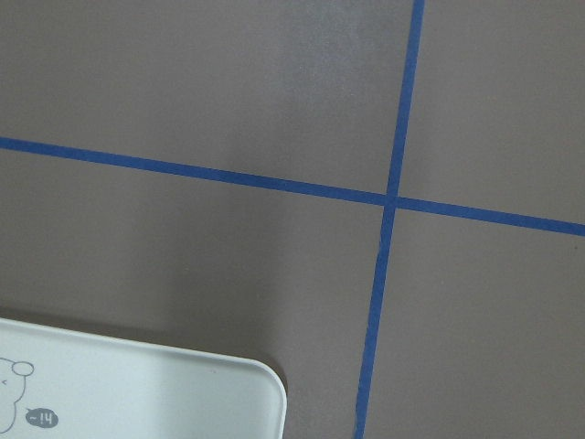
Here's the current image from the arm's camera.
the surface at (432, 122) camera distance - 36.5 cm
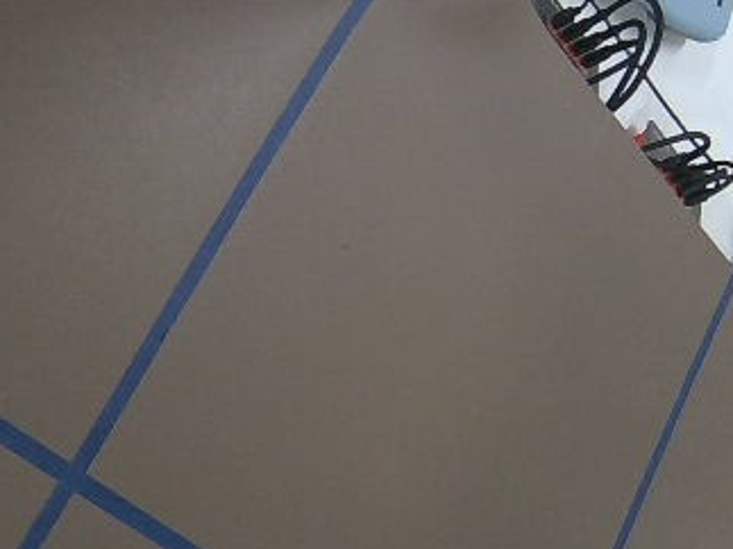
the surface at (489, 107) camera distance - 66.4 cm
